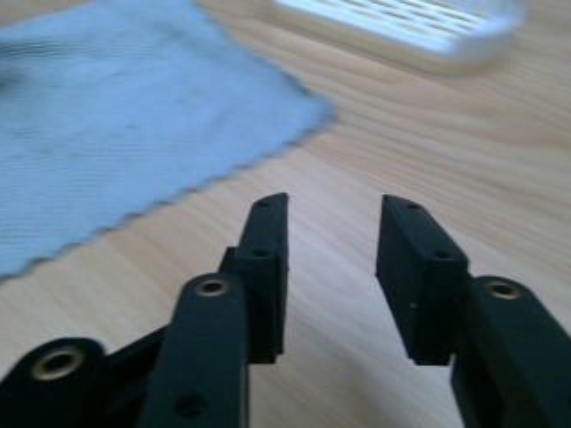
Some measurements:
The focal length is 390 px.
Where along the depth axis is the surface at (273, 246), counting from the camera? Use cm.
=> 8
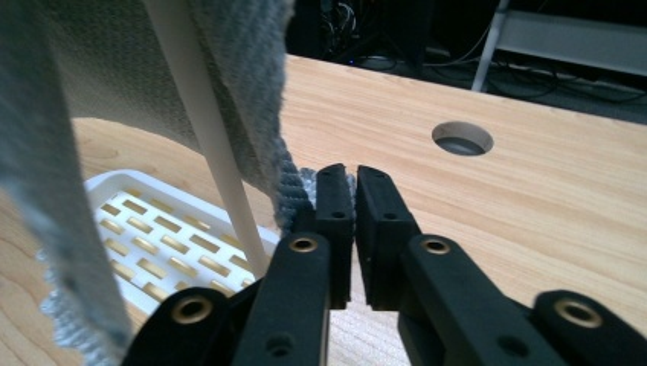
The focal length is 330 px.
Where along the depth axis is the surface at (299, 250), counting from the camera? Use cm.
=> 7
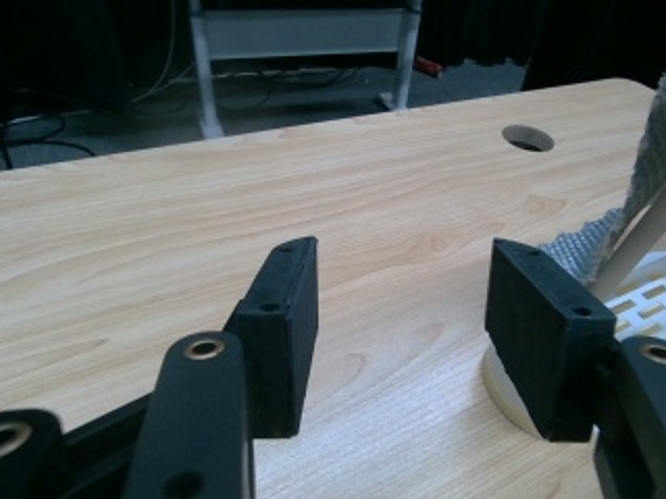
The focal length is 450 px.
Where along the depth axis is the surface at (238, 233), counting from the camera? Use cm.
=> 30
